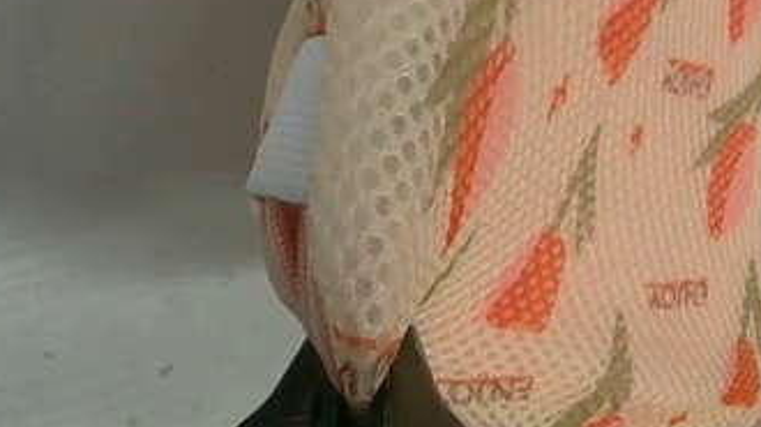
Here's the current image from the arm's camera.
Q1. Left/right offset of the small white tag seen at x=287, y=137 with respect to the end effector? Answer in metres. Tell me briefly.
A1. 0.011 meters left, roughly.

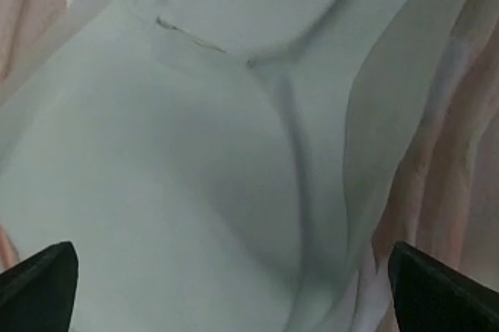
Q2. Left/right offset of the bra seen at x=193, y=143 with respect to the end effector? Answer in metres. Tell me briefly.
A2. 0.011 meters left, roughly.

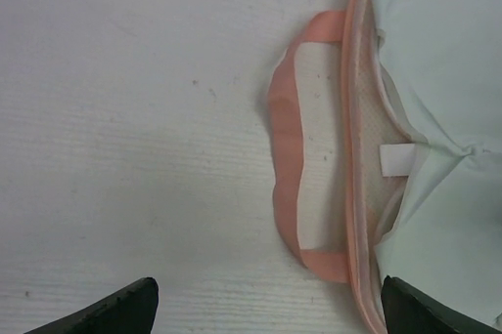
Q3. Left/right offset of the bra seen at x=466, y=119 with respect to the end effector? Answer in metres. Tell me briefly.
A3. 0.132 meters right, roughly.

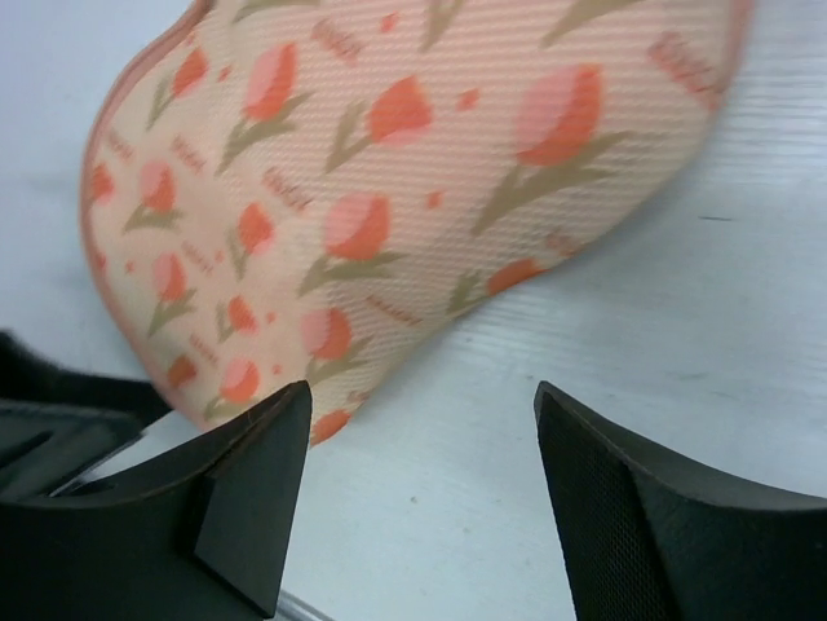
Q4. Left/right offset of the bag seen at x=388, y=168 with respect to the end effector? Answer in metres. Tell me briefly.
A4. 0.011 meters left, roughly.

